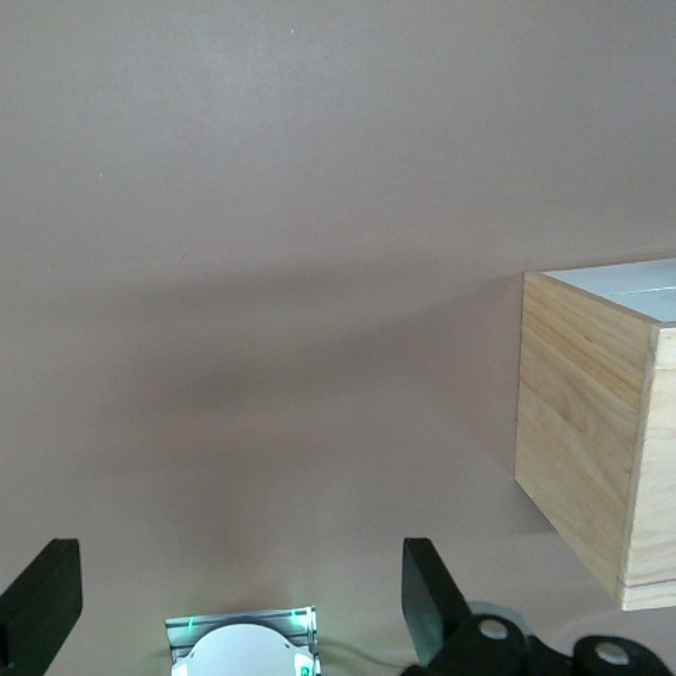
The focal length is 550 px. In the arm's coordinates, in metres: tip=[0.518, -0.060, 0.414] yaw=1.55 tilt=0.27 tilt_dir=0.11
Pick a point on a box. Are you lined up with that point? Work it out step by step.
Box: pixel (621, 355)
Spot straight below the gripper: (251, 262)
Gap right in the picture ~ 0.295 m
Gap up in the picture ~ -0.050 m
Picture right, in the arm's axes = (cos(yaw), sin(yaw)) = (cos(1.55), sin(1.55)) = (0.021, 1.000)
Picture up, in the arm's axes = (-sin(yaw), cos(yaw)) = (-1.000, 0.021)
Move = gap right * picture right + gap up * picture up = 0.295 * (0.021, 1.000) + (-0.050) * (-1.000, 0.021) = (0.056, 0.294) m
New position = tip + move = (0.518, -0.060) + (0.056, 0.294) = (0.574, 0.234) m
Distance to move = sqrt(0.056**2 + 0.294**2) = 0.299 m
Lined up (within 0.02 m)? 0.299 >= 0.02, so no
